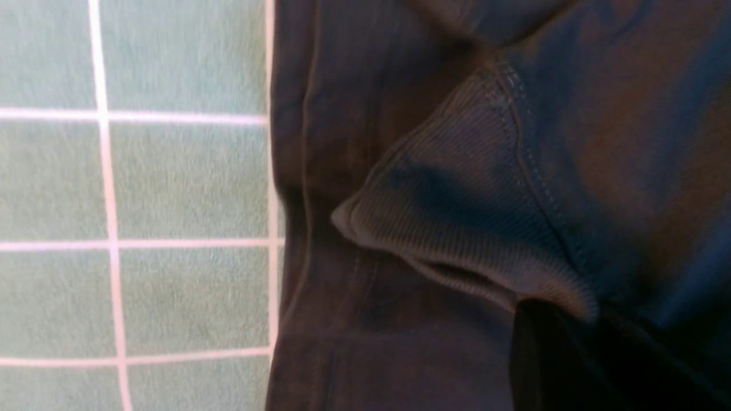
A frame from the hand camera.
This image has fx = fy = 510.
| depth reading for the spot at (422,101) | 0.15 meters |
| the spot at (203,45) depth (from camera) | 0.15 meters |
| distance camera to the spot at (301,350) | 0.17 meters |
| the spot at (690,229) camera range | 0.14 meters |
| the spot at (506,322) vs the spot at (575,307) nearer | the spot at (575,307) |
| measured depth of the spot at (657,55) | 0.14 meters |
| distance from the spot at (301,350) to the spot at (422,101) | 0.09 meters |
